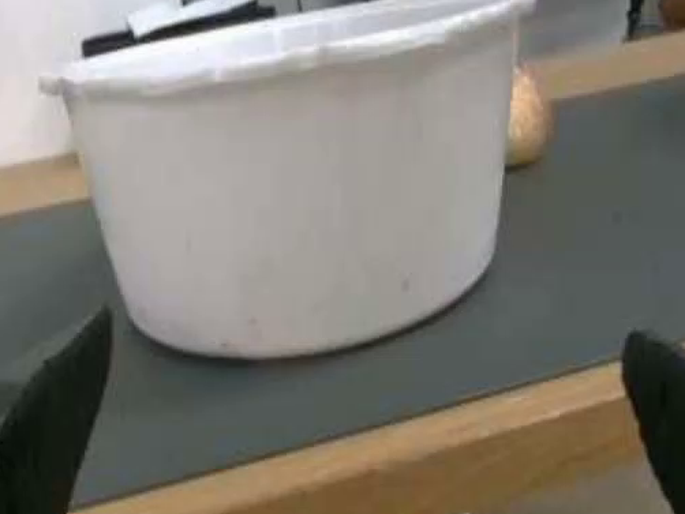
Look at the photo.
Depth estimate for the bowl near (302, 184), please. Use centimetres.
25.5
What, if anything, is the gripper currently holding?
The gripper is not holding anything.
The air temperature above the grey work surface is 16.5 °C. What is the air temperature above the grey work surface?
16.5 °C
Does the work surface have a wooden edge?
Yes, the surface has a light wooden edge.
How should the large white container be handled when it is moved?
It should be gripped securely by its rim or wall and kept upright so that any contents do not spill.
